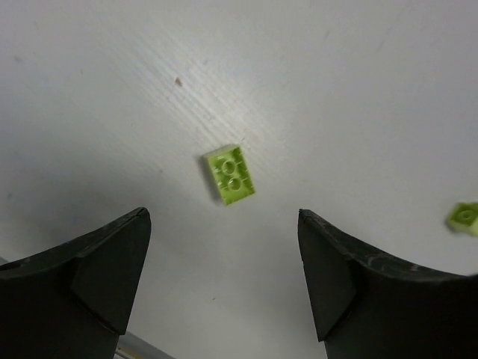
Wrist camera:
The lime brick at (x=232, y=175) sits 0.117 m from the gripper's fingertips.
